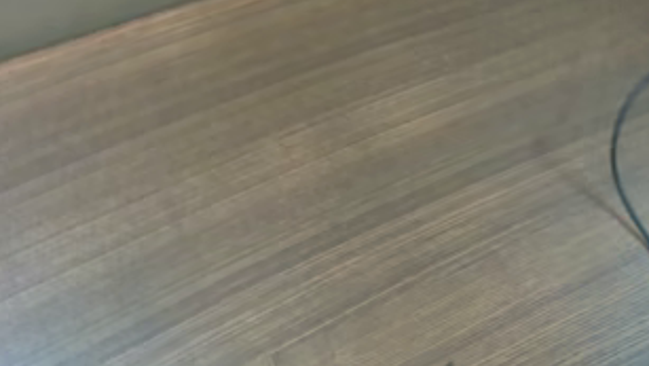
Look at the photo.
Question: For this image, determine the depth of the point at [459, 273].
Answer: 46.6 cm

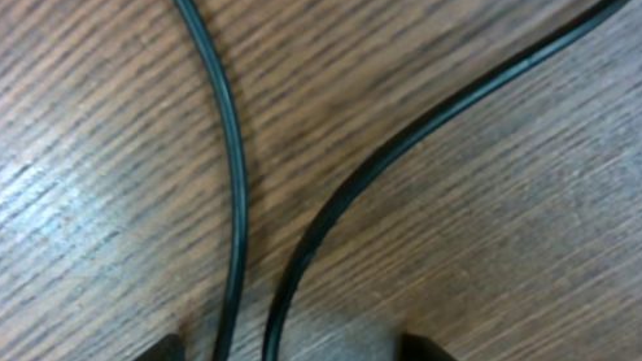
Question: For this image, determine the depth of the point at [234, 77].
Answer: 8.2 cm

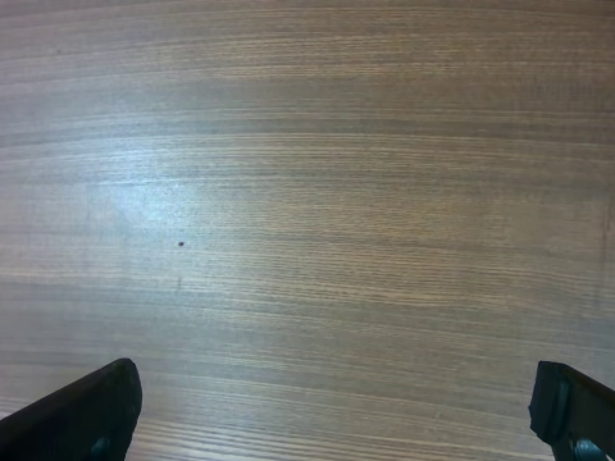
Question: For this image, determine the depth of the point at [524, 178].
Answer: 34.4 cm

